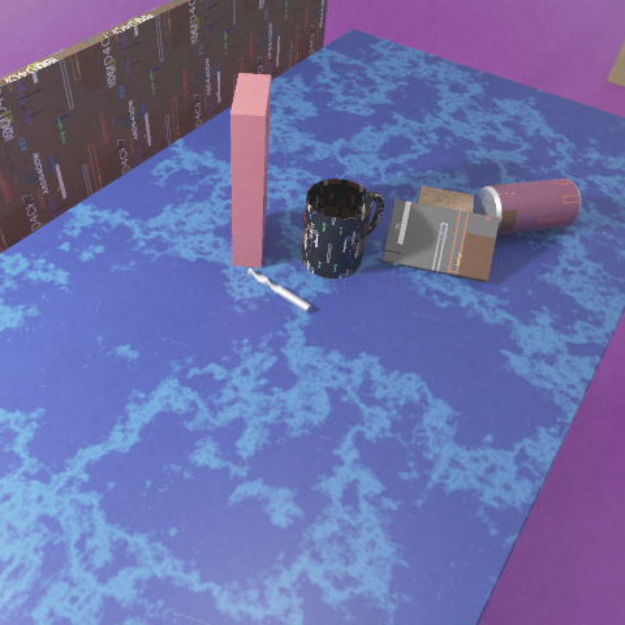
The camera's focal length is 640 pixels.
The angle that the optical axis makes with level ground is 47°.
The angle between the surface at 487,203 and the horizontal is 90°.
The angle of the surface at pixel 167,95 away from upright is 0°.
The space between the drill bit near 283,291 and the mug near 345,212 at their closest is 0.05 metres.
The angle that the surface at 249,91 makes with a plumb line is 90°.
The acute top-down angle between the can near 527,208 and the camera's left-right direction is 14°.
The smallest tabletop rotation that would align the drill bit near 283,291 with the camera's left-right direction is 38°.
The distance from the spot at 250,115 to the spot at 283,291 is 0.21 metres.
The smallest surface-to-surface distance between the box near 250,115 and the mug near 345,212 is 0.05 metres.
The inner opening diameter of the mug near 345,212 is 0.08 metres.
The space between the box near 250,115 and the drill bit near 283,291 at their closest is 0.01 metres.
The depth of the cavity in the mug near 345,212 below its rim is 0.09 metres.
